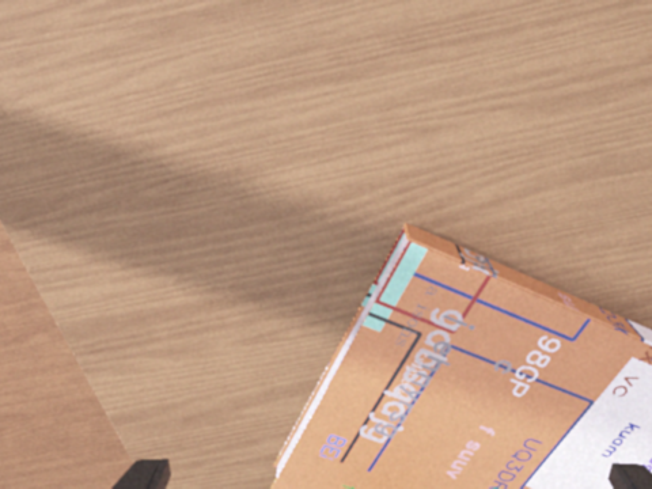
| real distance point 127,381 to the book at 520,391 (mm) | 181 |
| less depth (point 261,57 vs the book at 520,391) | point 261,57 |
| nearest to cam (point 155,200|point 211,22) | point 211,22 |
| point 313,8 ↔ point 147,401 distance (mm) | 192 |
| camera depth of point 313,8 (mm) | 180 |
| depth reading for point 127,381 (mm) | 251 |
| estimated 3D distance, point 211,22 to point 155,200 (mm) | 72 |
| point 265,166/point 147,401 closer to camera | point 265,166 |
